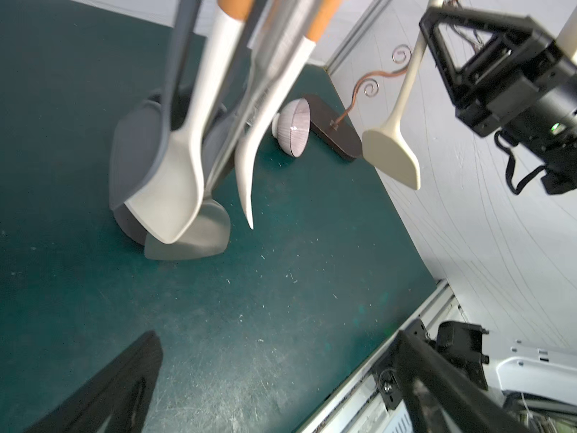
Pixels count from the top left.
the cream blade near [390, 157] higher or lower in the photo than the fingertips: Higher
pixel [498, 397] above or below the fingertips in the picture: Below
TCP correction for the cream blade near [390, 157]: Right 13.8cm / up 0.8cm
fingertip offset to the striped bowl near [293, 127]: Right 3.0cm / up 0.7cm / forward 43.7cm
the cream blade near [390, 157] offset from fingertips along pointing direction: 22.8cm
